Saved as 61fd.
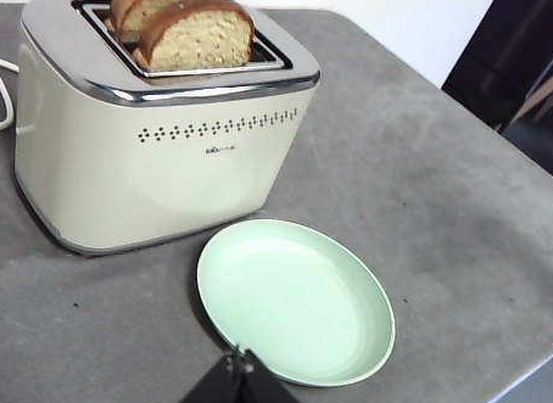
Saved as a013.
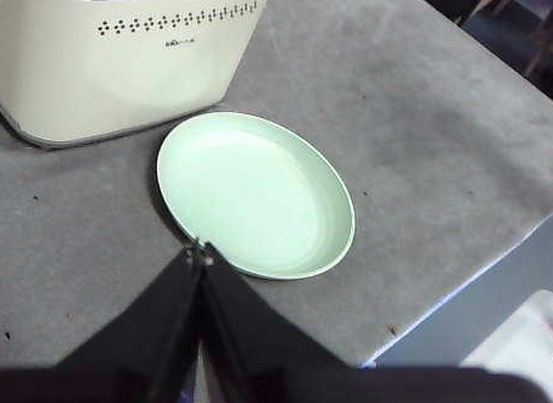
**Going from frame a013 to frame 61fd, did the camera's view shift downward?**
No

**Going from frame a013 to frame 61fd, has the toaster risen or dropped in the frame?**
Dropped

